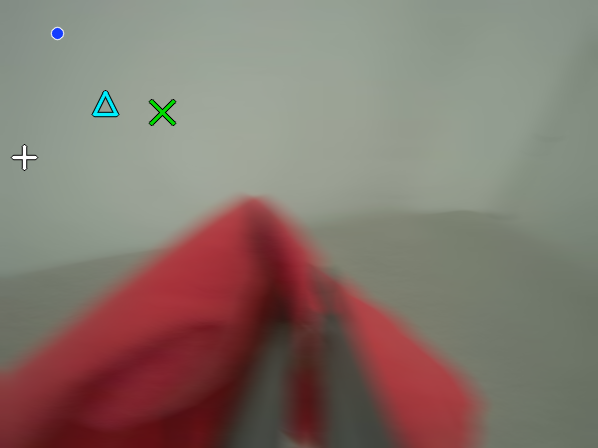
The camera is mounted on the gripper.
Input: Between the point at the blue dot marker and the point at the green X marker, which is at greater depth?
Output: the point at the green X marker
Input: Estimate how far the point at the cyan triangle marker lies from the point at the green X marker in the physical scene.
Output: ~5.9 centimetres
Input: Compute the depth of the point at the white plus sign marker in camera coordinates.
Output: ~33.2 centimetres
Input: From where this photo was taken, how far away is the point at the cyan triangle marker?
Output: ~34.8 centimetres
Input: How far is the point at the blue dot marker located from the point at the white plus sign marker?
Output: ~13.3 centimetres
